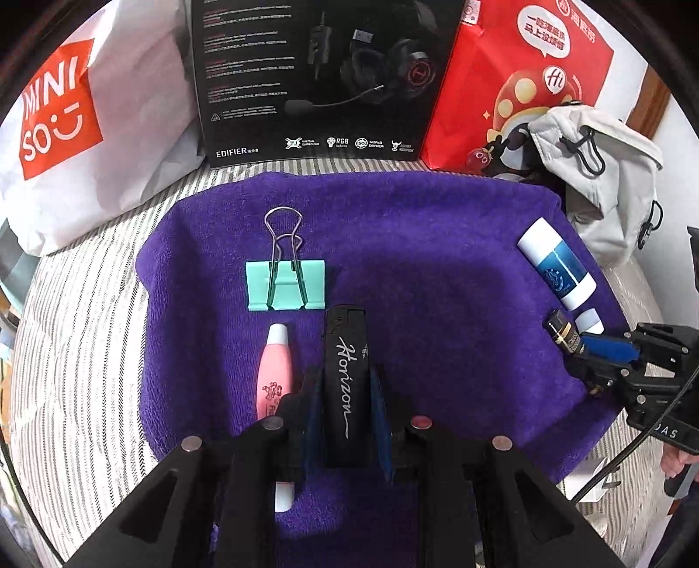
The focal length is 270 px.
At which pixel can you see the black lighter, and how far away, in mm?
[348,375], 116 mm

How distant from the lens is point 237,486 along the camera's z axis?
0.049m

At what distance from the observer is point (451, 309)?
157 millimetres

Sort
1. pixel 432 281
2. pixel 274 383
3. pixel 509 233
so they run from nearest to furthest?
pixel 274 383 < pixel 432 281 < pixel 509 233

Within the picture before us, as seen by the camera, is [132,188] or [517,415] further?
[132,188]

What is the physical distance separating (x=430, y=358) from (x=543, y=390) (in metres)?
0.090

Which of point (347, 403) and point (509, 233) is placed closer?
point (347, 403)

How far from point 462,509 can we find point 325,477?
0.080 m

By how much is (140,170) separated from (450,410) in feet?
0.899

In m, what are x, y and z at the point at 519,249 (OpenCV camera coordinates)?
(0.151, -0.047, 0.195)

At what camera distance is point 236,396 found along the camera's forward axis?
11.9cm

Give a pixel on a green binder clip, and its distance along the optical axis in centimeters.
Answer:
(285, 284), 13.7 centimeters

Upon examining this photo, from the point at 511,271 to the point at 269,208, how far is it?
18.2 centimetres

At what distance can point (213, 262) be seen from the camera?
5.67 inches

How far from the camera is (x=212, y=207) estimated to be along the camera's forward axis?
0.140 metres

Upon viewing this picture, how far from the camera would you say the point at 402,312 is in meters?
0.153

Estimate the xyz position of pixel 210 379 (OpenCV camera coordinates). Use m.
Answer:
(-0.066, 0.037, 0.116)

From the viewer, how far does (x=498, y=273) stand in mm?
178

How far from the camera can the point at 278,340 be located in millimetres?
125

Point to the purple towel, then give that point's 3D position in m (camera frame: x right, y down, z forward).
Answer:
(437, 284), at (0.059, -0.012, 0.166)
